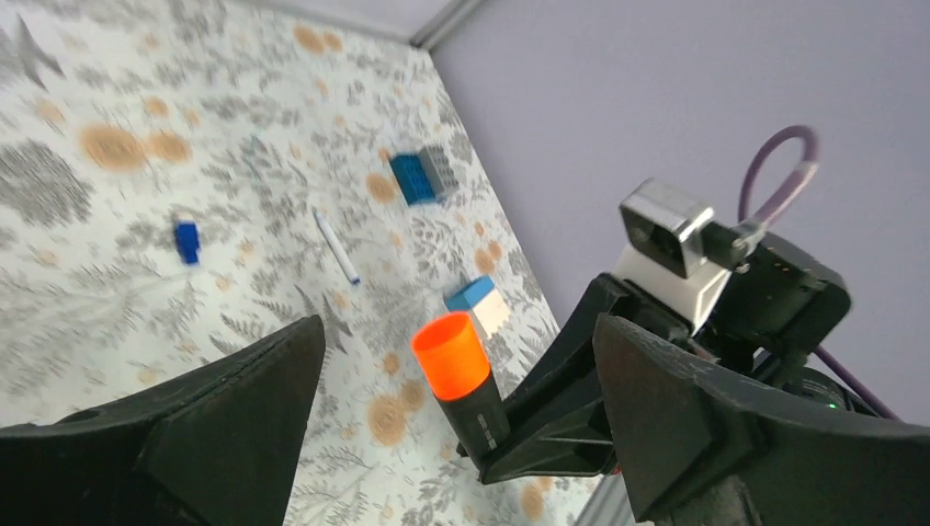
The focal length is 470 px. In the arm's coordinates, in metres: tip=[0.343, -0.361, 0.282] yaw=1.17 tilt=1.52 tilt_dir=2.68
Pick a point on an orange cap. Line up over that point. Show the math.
Orange cap: at (446, 342)
Going straight down, the gripper lands at: (163, 464)
Offset right in the picture: about 0.021 m
Offset up in the picture: about 0.012 m
Picture right, in the arm's axes = (cos(yaw), sin(yaw)) = (cos(1.17), sin(1.17)) = (0.390, 0.921)
Picture up, in the arm's axes = (-sin(yaw), cos(yaw)) = (-0.921, 0.390)
Move = offset right * picture right + offset up * picture up = 0.021 * (0.390, 0.921) + 0.012 * (-0.921, 0.390) = (-0.003, 0.024) m
New position = tip + move = (0.343, -0.361) + (-0.003, 0.024) = (0.340, -0.337) m
Length of the move = sqrt((-0.003)^2 + 0.024^2) = 0.024 m
Lined up before the move (within 0.02 m)? 0.024 >= 0.02, so no
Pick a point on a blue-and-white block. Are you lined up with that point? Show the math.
Blue-and-white block: at (479, 300)
Going straight down, the gripper lands at: (163, 464)
Offset right in the picture: about 0.264 m
Offset up in the picture: about 0.223 m
Picture right, in the arm's axes = (cos(yaw), sin(yaw)) = (cos(1.17), sin(1.17)) = (0.390, 0.921)
Picture up, in the arm's axes = (-sin(yaw), cos(yaw)) = (-0.921, 0.390)
Move = offset right * picture right + offset up * picture up = 0.264 * (0.390, 0.921) + 0.223 * (-0.921, 0.390) = (-0.102, 0.330) m
New position = tip + move = (0.343, -0.361) + (-0.102, 0.330) = (0.241, -0.031) m
Length of the move = sqrt((-0.102)^2 + 0.330^2) = 0.345 m
Lined up (within 0.02 m)? 0.345 >= 0.02, so no
